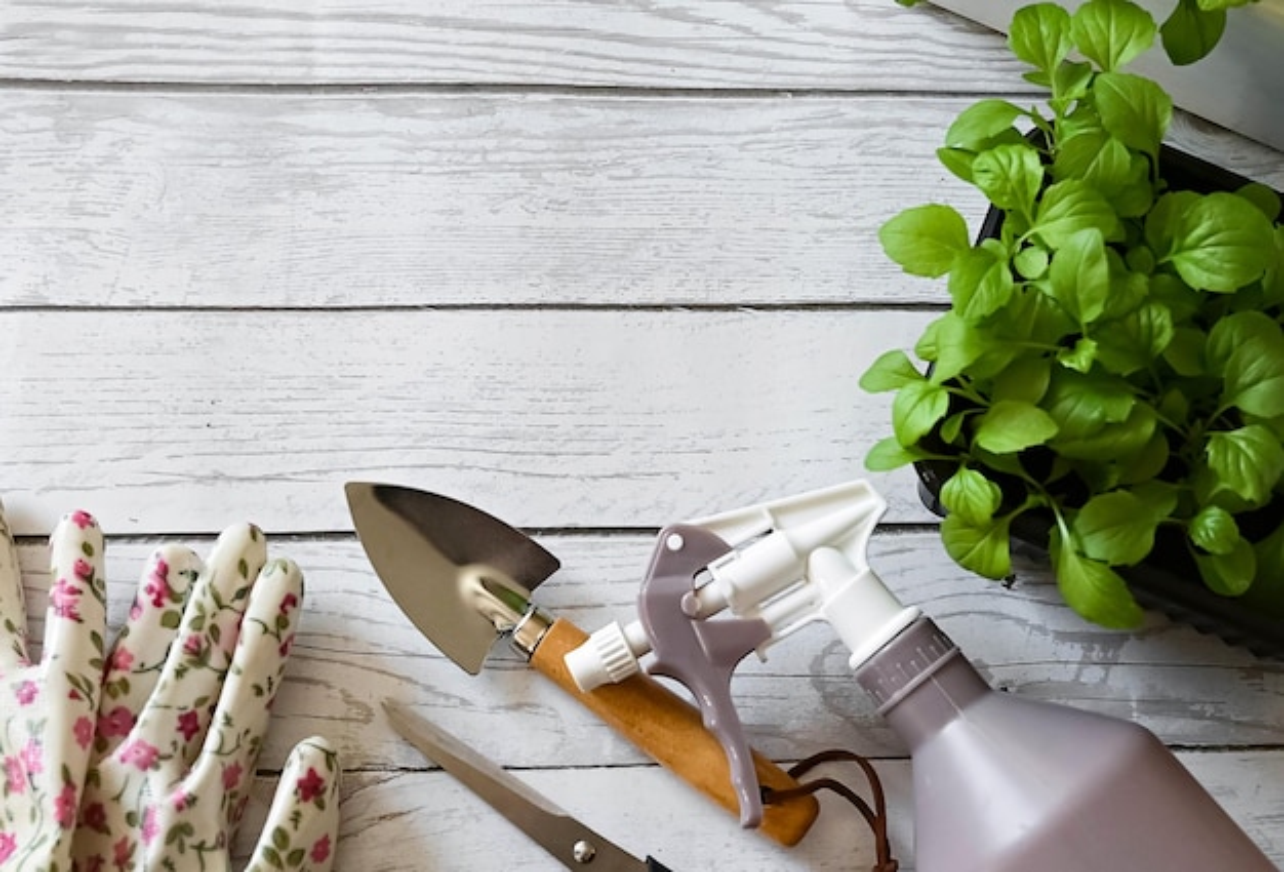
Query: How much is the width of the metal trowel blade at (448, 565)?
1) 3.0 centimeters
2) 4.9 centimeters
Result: 2
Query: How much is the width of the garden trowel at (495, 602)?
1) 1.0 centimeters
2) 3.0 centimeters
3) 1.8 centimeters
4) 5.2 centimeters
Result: 4
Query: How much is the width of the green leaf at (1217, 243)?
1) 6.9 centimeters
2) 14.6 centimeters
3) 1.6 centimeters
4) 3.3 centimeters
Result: 4
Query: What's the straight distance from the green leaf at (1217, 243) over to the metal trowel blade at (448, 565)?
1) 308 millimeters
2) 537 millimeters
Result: 1
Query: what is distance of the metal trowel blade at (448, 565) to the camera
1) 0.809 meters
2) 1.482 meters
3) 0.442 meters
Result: 1
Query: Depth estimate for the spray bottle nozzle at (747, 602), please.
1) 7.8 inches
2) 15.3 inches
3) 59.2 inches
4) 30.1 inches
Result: 4
